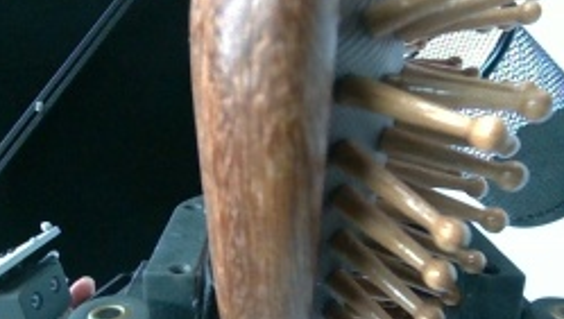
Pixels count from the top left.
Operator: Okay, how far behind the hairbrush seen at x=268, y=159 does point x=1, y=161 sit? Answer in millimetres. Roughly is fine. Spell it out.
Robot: One thousand one hundred sixteen millimetres.
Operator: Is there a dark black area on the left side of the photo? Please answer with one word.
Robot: Yes
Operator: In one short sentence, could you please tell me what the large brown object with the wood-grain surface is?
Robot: It is a wooden hairbrush.
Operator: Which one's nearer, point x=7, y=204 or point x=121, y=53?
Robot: Point x=7, y=204.
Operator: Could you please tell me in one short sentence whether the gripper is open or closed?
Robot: I can't tell for certain, because the item in front of the camera hides most of the gripper.
